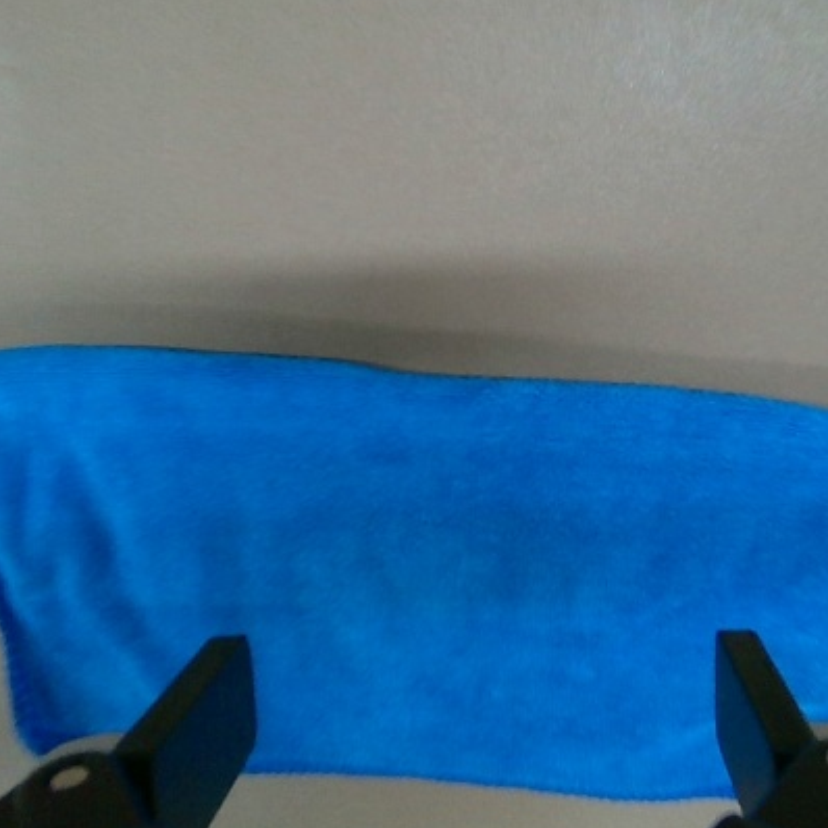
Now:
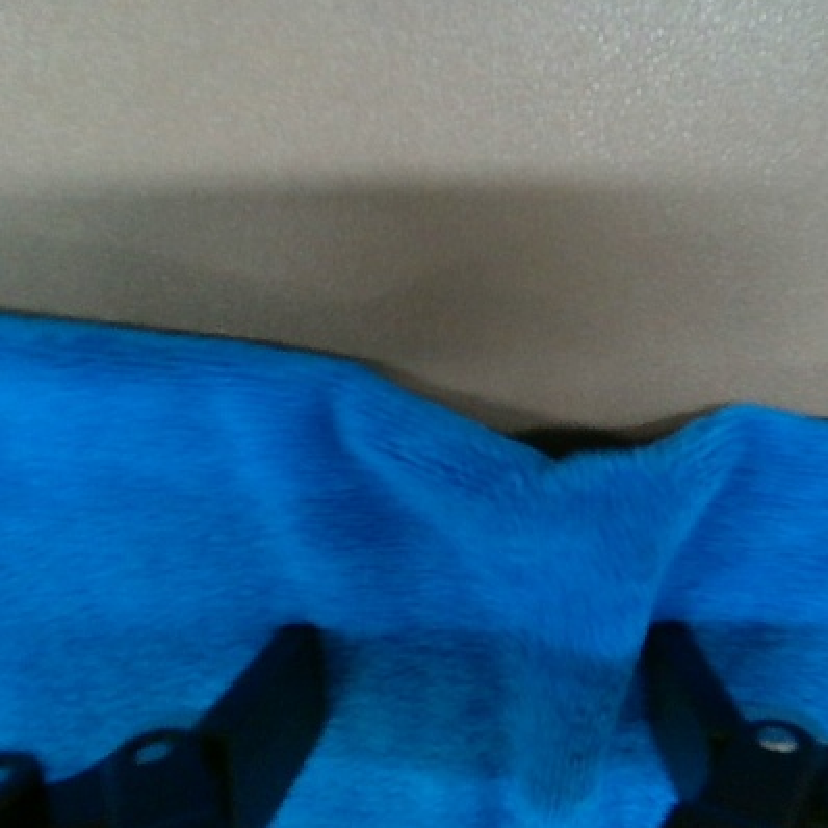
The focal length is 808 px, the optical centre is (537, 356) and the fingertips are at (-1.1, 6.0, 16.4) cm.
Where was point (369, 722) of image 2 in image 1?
[397, 569]
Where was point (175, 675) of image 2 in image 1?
[285, 548]
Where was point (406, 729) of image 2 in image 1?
[418, 571]
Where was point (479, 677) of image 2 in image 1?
[456, 538]
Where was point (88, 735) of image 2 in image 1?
[240, 586]
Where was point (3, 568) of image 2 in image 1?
[191, 491]
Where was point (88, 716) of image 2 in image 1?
[239, 575]
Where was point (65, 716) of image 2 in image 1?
[227, 575]
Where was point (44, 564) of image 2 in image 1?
[213, 488]
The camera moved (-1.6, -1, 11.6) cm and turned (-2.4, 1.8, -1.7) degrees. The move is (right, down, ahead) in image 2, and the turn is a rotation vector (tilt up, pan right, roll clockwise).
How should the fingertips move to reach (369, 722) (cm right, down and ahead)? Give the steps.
In image 1: (397, 569)
Lens distortion: small
Corrected for the turn = (397, 569) rotated by (2.4, -1.8, 1.7) degrees = (366, 530)
Disparity in y = 530 − 722 = -192 px
Pixels from centre = 530 − 356 = 174 px
Depth = (focal length × move down − pixels from centre × move ahead) / disparity = (808 × (-1) − 174 × 11.6) / (-192) = (-808 − 2018.4) / (-192) = -2826.4 / (-192) = 14.7 cm
Right of the camera = (x − centre x) × depth / focal length = (369 − 537) × 14.7 / 808 = -3.1 cm
Down from the camera = (y − centre y) × depth / focal length = (722 − 356) × 14.7 / 808 = 6.7 cm
Offset = (right, down, depth) − fingertips = (-3.1, 6.7, 14.7) − (-1.1, 6.0, 16.4) = (-2.0, 0.7, -1.7) cm
Would closing now pinch that exact spot? maybe
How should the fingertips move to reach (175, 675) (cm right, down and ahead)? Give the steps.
In image 1: (285, 548)
Lens distortion: small
Corrected for the turn = (285, 548) rotated by (2.4, -1.8, 1.7) degrees = (254, 506)
Disparity in y = 506 − 675 = -169 px
Pixels from centre = 506 − 356 = 150 px
Depth = (focal length × move down − pixels from centre × move ahead) / disparity = (808 × (-1) − 150 × 11.6) / (-169) = (-808 − 1740) / (-169) = -2548 / (-169) = 15.1 cm
Right of the camera = (x − centre x) × depth / focal length = (175 − 537) × 15.1 / 808 = -6.8 cm
Down from the camera = (y − centre y) × depth / focal length = (675 − 356) × 15.1 / 808 = 6.0 cm
Offset = (right, down, depth) − fingertips = (-6.8, 6.0, 15.1) − (-1.1, 6.0, 16.4) = (-5.7, 0.0, -1.3) cm
Would closing now pinch that exact spot? no
